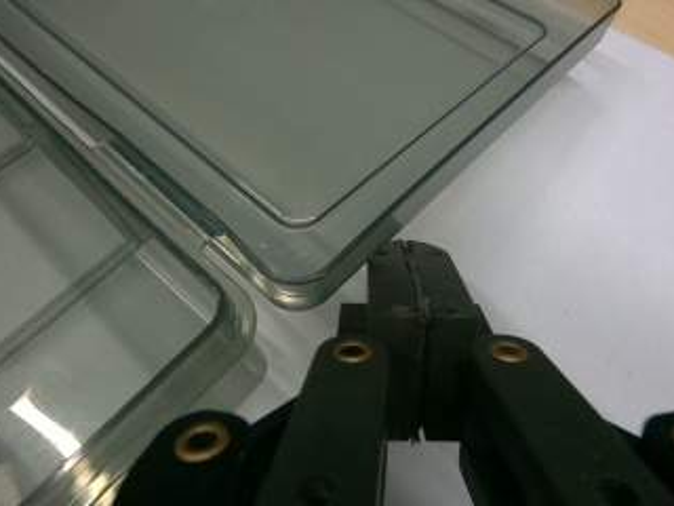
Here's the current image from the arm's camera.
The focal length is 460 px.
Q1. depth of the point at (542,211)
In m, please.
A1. about 0.125 meters

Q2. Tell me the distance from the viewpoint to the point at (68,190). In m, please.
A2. about 0.127 meters

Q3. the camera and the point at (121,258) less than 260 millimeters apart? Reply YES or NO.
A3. YES

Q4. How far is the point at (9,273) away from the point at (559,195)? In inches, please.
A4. about 5.7 inches

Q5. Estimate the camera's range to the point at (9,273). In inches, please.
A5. about 4.6 inches

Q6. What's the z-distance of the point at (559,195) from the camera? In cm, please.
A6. about 12.7 centimeters

